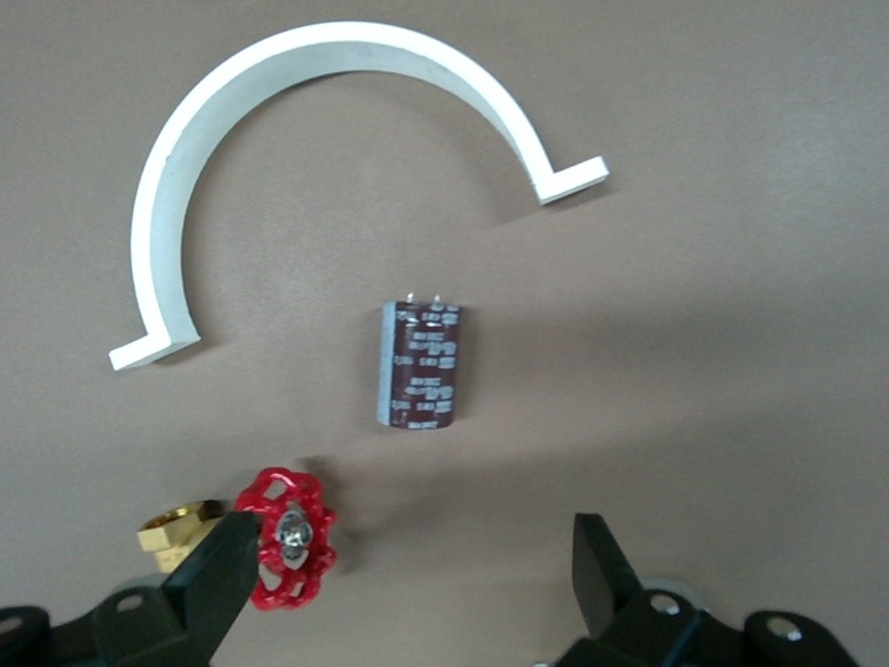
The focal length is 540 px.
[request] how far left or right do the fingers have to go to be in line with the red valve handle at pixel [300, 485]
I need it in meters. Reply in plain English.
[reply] My estimate is 0.047 metres to the left.
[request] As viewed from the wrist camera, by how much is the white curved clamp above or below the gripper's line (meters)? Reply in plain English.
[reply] 0.162 metres up.
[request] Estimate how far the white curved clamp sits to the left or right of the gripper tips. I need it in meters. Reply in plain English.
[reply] About 0.049 metres to the left, I think.
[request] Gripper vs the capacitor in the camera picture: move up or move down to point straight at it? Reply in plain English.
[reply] Up, in its own frame.
